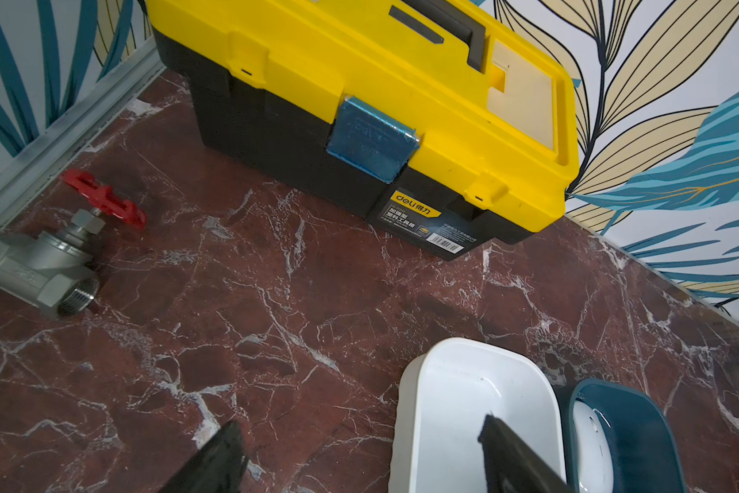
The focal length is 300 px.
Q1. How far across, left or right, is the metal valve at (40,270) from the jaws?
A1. 0.237 m to the left

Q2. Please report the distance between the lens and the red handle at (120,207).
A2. 0.241 m

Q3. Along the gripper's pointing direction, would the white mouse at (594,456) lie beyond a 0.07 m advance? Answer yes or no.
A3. yes

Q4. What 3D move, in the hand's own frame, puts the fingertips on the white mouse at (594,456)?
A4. 0.268 m to the right, then 0.252 m down, then 0.148 m forward

